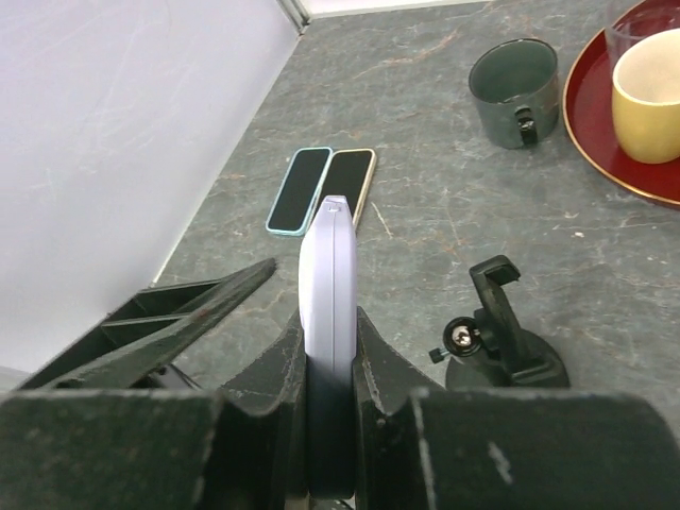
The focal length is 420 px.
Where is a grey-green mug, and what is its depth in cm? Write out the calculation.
Location: (513, 79)
Edge pixels: (511, 40), (516, 148)
Span in the image = √((516 − 511)² + (148 − 40)²) = 108 px
Physical span ≈ 11.8 cm
Depth = focal length × physical span ÷ span in the image = 420 × 11.8 ÷ 108 = 45.9 cm
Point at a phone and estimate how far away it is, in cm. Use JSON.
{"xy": [291, 213], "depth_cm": 62.2}
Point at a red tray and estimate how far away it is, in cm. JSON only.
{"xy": [587, 105], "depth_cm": 47.5}
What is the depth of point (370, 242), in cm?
54.5
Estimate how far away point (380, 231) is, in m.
0.55
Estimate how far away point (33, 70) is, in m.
0.58
